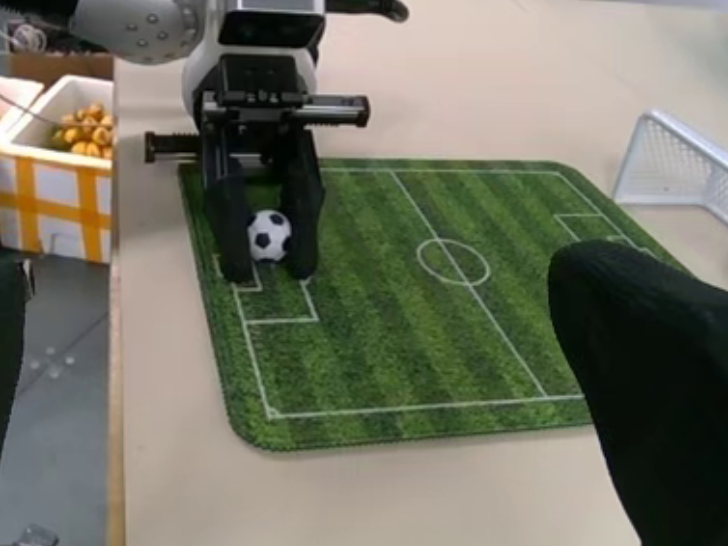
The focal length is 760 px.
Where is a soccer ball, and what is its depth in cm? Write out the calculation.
Pixel: (267, 228)
Edge pixels: (269, 211), (269, 261)
Apparent span = 261 − 211 = 50 px
Actual span ≈ 2.1 cm
Depth = focal length × actual span ÷ apparent span = 760 × 2.1 ÷ 50 = 31.9 cm
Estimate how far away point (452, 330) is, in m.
0.303
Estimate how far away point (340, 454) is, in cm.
24.5
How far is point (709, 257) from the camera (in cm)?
37.8
